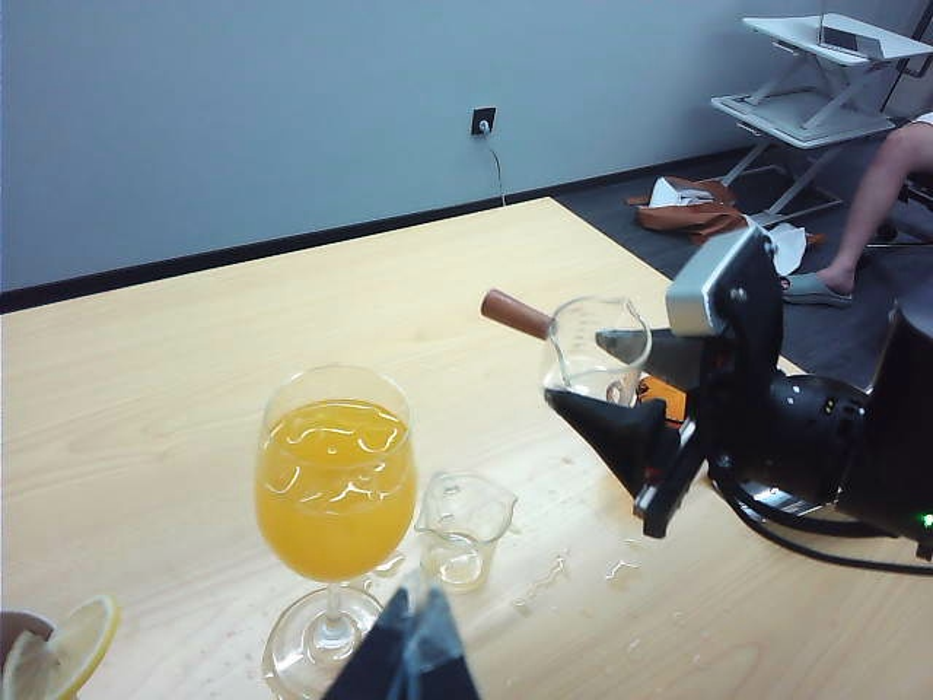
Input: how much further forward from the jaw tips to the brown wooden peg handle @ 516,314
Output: 29.5 cm
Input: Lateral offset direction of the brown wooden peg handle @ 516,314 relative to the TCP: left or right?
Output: right
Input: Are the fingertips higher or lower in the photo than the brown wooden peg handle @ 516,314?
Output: lower
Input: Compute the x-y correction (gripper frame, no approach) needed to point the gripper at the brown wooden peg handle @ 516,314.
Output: right by 2.9 cm and down by 9.4 cm
